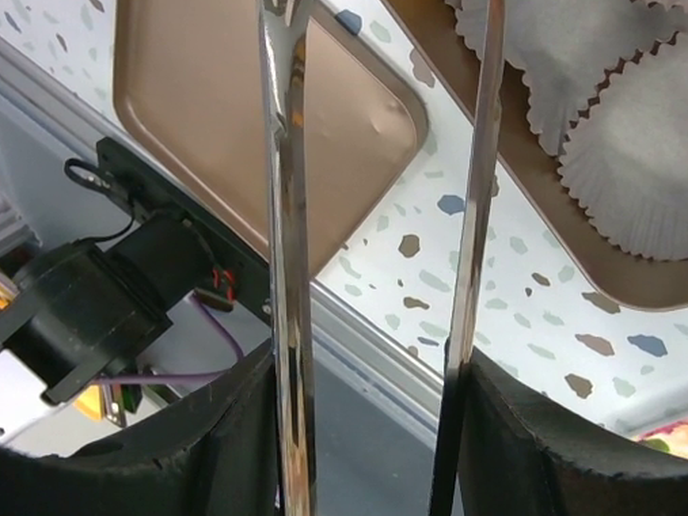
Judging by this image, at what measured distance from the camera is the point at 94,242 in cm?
37.6

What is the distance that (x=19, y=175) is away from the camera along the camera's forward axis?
58.0 centimetres

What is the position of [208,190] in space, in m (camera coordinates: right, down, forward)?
(-0.098, -0.049, 0.397)

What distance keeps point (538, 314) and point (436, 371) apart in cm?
10.8

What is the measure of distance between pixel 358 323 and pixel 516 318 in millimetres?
128

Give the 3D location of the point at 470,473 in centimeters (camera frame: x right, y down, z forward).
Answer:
(2.7, 4.5, 10.9)

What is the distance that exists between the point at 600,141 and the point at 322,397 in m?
0.366

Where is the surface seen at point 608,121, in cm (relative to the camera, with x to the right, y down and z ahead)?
(9.9, -5.1, 19.7)

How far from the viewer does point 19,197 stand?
0.622 meters

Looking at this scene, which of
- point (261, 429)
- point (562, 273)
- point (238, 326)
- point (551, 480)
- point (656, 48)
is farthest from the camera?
point (238, 326)

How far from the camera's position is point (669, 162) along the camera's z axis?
0.199 m

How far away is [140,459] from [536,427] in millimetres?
56

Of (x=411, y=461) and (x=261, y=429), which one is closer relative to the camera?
(x=261, y=429)

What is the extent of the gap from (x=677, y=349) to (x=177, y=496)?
0.261m

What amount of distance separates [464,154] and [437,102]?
27mm

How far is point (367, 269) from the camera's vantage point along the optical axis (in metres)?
0.349

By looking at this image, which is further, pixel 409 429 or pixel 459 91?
pixel 409 429

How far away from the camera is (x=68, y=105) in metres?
0.438

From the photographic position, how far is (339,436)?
52.8 centimetres

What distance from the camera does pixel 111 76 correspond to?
383 mm

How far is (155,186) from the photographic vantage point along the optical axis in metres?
0.420

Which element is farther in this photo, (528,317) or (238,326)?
(238,326)

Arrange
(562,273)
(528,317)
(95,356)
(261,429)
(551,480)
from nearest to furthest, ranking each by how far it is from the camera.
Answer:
(551,480) → (261,429) → (562,273) → (528,317) → (95,356)
